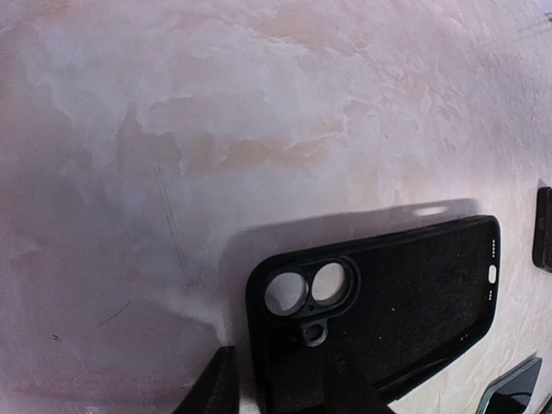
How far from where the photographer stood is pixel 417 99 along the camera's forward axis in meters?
0.136

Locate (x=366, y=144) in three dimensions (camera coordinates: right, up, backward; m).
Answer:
(0.037, 0.026, -0.121)

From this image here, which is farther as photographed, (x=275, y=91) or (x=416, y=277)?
(x=416, y=277)

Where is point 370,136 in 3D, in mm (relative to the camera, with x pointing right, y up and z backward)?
(39, 30, -122)

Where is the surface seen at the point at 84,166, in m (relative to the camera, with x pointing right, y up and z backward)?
(-0.059, 0.012, -0.080)

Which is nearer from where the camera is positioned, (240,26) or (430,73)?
(240,26)

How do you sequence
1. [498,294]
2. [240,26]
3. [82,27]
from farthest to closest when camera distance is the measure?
[498,294]
[240,26]
[82,27]

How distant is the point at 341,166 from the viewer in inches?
4.56

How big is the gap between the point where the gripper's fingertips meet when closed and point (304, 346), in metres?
0.014

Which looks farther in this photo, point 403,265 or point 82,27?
point 403,265

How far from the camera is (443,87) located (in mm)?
147

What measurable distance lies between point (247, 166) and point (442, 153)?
106 mm

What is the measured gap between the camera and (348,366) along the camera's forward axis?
7.6 centimetres

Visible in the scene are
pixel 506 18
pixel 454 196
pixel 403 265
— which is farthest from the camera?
pixel 506 18

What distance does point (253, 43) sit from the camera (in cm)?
10.2

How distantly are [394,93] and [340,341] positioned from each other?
11.2 centimetres

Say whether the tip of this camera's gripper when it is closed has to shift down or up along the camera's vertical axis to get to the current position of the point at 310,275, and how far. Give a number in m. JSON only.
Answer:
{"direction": "up", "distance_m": 0.026}

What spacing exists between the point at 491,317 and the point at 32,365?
239mm

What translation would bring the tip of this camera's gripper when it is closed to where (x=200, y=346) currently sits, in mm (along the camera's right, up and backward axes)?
(-27, 4, 1)

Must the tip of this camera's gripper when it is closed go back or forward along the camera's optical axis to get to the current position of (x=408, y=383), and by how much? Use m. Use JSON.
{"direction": "forward", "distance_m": 0.028}

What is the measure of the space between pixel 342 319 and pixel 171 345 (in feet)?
0.211

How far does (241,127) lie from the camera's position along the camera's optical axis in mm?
100

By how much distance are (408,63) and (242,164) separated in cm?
10.5

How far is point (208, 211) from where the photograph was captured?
0.095m

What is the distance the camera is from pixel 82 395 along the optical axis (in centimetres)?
7.5

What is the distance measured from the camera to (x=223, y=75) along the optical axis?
0.097 m
